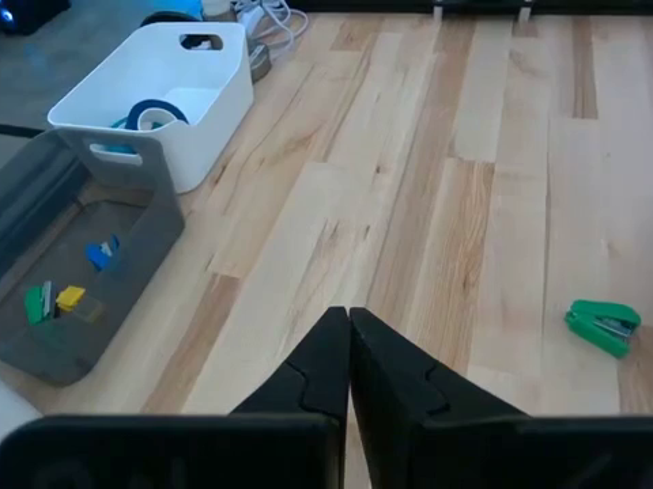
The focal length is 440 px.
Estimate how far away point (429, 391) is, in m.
0.065
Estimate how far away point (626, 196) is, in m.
0.358
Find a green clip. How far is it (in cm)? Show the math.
Pixel: (603, 321)
Opposite edges: (592, 341), (614, 302)
Apparent span = √((614 - 592)² + (341 - 302)²) = 45 px
True span ≈ 2.9 cm
Depth = focal length · true span / apparent span = 440 · 2.9 / 45 = 28.4 cm
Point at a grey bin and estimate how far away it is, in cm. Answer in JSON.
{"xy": [63, 198], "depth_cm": 42.9}
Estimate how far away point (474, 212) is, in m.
0.370
